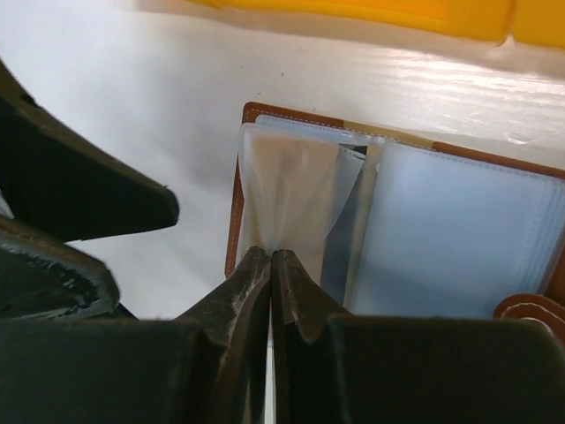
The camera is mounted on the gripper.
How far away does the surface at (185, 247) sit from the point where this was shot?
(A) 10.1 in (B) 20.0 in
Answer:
A
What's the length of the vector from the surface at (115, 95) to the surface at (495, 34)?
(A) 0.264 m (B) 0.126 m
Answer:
A
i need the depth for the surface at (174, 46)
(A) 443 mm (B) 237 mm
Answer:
B
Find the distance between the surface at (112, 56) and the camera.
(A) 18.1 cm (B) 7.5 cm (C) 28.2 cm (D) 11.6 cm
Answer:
C
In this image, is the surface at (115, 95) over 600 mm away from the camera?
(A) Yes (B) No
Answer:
B
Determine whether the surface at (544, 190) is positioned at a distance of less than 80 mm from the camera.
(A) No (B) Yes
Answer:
A
